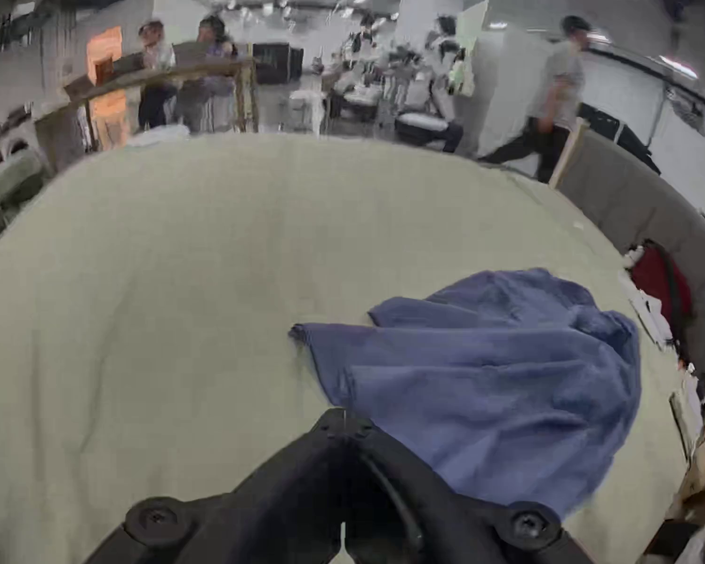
> Camera distance of the spot at pixel column 336, row 93?
about 2838 millimeters
> The spot at pixel column 451, row 144 is less than 6000 millimeters from camera, true? True or false?
true
> Please tell me the depth of the spot at pixel column 159, row 324 as seen from the camera.
about 223 millimeters
> The spot at pixel column 393, row 163 vs the spot at pixel column 542, row 424, which is nearer the lens?
the spot at pixel column 542, row 424
